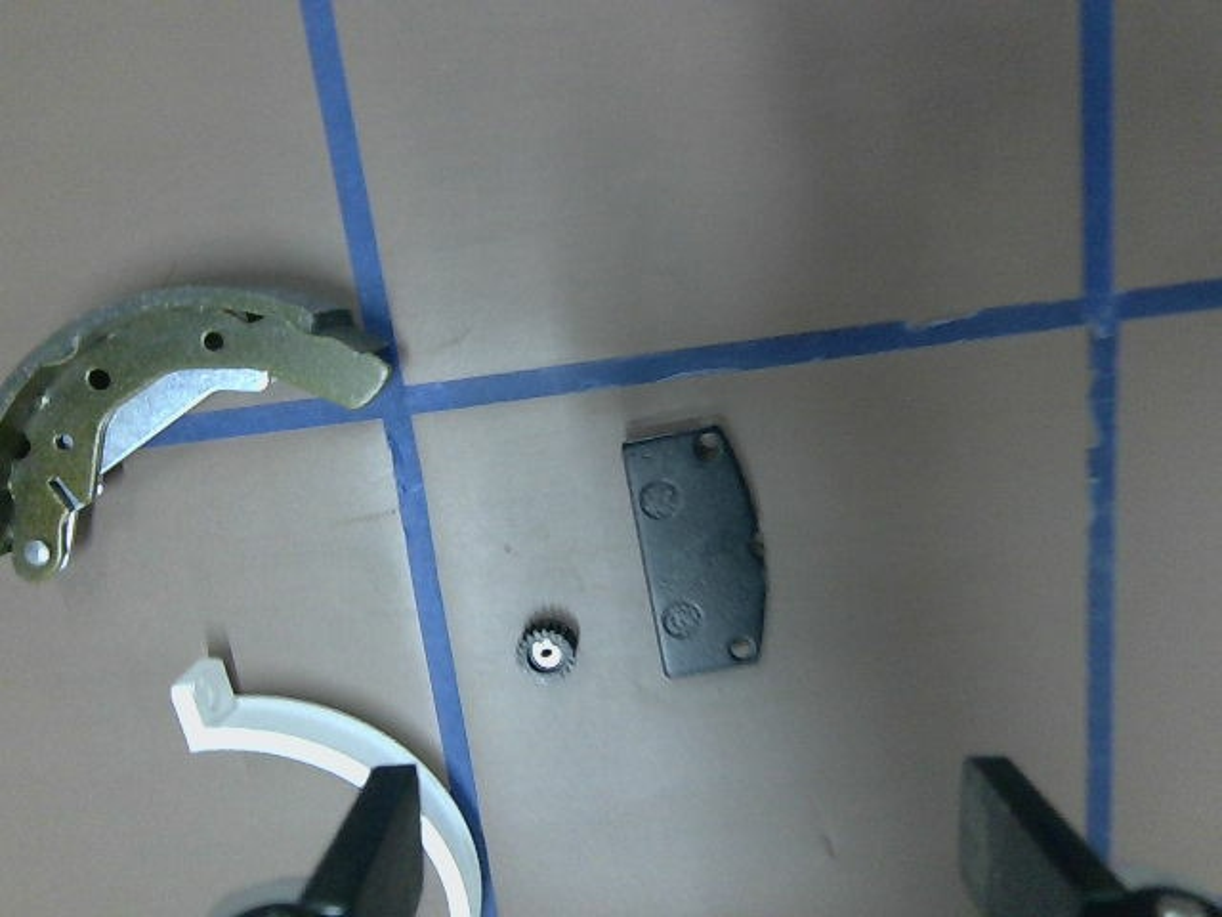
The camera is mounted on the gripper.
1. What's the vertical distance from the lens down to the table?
The lens's height over the table is 33.1 cm.
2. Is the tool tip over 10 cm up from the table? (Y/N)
Y.
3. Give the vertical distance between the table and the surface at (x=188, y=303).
Measured up from the table, the surface at (x=188, y=303) is at 2.4 cm.
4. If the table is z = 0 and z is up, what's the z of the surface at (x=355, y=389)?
The surface at (x=355, y=389) is 2.3 cm above the table.
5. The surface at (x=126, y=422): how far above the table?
The surface at (x=126, y=422) is 2.4 cm above the table.
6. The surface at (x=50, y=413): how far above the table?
Measured up from the table, the surface at (x=50, y=413) is at 3.1 cm.
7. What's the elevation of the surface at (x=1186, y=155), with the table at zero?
Measured up from the table, the surface at (x=1186, y=155) is at 0.0 cm.
